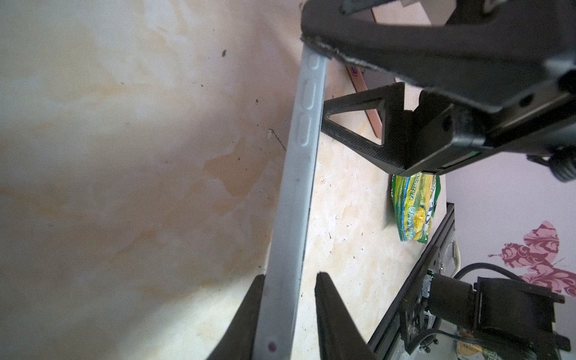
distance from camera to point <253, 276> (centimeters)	12.6
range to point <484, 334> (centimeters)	27.2
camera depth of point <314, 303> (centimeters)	16.9
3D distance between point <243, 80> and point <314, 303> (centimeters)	16.9
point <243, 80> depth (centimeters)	12.2
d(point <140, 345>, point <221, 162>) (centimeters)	8.6
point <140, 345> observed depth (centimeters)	9.0
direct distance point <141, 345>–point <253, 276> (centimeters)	5.8
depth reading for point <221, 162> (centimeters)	11.4
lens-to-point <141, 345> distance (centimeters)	9.0
